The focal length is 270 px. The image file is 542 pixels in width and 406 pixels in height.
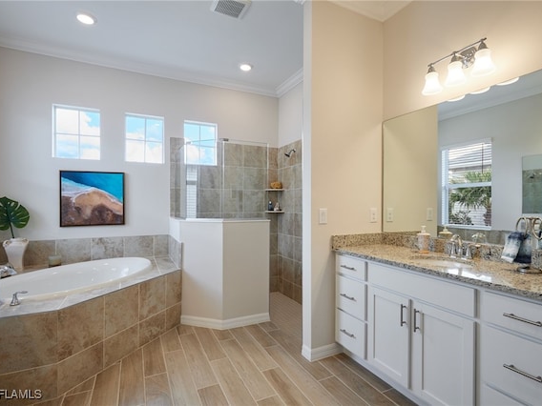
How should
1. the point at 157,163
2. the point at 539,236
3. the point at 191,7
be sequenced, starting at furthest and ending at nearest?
the point at 157,163 > the point at 191,7 > the point at 539,236

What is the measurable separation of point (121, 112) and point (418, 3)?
3394 mm

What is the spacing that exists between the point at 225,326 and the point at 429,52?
121 inches

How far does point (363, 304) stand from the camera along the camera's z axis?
78.0 inches

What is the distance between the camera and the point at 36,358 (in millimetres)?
1834

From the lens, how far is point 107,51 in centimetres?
329

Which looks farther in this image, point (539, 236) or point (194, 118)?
point (194, 118)

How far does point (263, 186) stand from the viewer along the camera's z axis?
373 centimetres

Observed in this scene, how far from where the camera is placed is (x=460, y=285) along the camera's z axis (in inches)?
54.6

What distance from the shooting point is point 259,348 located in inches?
96.4

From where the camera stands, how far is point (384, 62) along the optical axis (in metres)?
2.44

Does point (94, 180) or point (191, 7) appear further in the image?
point (94, 180)

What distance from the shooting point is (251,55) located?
328 cm

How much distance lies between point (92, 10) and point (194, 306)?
9.88 ft

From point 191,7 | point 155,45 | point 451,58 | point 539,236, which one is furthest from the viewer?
point 155,45

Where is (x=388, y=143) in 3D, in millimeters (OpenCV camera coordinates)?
(1055, -532, 2413)

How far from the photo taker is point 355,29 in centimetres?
233

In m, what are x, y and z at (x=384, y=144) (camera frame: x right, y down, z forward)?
(1.02, -0.53, 2.44)

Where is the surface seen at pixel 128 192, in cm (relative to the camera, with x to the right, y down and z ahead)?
(-181, -13, 357)

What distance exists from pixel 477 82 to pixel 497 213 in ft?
2.86

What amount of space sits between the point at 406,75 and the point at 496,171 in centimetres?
105

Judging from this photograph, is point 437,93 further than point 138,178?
No

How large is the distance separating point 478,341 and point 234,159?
9.45 ft
